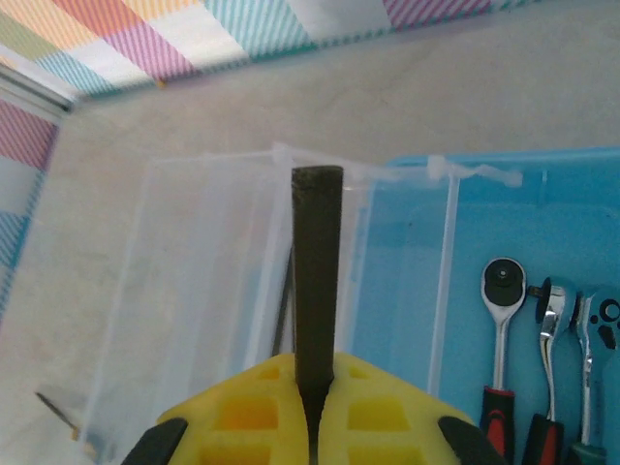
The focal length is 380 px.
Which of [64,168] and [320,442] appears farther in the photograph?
[64,168]

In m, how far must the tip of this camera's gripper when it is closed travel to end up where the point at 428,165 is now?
0.16

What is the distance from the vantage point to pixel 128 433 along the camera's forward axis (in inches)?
15.52

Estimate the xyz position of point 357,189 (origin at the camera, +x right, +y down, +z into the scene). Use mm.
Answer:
(34, -29, 247)

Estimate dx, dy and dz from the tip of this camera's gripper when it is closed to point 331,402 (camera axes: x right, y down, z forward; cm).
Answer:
(0.3, -0.5, -2.5)

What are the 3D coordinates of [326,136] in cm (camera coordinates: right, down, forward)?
(2.1, -9.3, 36.3)

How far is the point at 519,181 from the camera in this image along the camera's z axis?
21.9cm

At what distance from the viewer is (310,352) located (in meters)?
0.07

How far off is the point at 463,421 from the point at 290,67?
412 mm

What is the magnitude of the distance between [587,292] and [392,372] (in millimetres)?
135

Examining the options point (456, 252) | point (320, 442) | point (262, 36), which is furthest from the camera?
point (262, 36)

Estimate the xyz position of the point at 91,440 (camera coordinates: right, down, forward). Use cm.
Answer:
(-23.7, 22.9, 41.8)

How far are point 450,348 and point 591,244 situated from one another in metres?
0.11

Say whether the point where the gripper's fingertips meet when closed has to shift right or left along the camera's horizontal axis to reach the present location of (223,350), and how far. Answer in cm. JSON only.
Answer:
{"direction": "left", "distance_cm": 8.0}

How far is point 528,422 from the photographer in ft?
0.75

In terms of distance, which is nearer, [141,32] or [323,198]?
[323,198]

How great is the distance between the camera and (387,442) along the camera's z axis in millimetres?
57

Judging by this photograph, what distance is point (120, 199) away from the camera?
49.9 centimetres

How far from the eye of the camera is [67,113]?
0.64 m

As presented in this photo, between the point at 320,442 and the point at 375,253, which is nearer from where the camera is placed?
the point at 320,442

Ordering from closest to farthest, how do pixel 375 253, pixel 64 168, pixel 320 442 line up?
pixel 320 442 < pixel 375 253 < pixel 64 168

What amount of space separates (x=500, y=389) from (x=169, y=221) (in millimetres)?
367

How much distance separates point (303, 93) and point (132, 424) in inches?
15.30

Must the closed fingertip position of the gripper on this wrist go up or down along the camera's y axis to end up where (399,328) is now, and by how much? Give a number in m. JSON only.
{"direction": "down", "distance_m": 0.036}

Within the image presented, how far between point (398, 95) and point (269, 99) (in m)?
0.14

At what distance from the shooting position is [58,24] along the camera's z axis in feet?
1.51

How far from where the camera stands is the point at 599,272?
0.751ft
